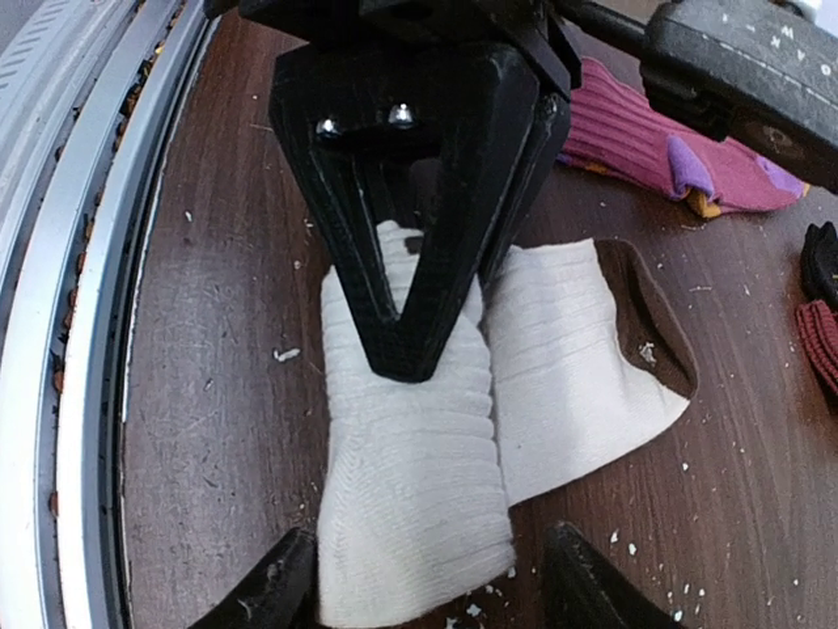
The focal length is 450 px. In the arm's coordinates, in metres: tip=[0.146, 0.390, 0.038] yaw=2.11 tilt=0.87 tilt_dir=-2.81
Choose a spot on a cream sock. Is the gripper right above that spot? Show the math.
Cream sock: pixel (414, 530)
Where the gripper would land: (432, 551)
Gap right in the picture ≈ -0.006 m
Gap up in the picture ≈ 0.006 m
Picture right, in the arm's axes = (cos(yaw), sin(yaw)) = (cos(2.11), sin(2.11)) = (-0.513, 0.858)
Picture up, in the arm's axes = (-sin(yaw), cos(yaw)) = (-0.858, -0.513)
Move = gap right · picture right + gap up · picture up = -0.006 · (-0.513, 0.858) + 0.006 · (-0.858, -0.513) = (-0.002, -0.008) m
Target = tip + move = (0.146, 0.390) + (-0.002, -0.008) = (0.144, 0.382) m
Distance to move = √((-0.002)² + (-0.008)²) = 0.008 m
Lined up (within 0.02 m)? 0.008 < 0.02, so yes
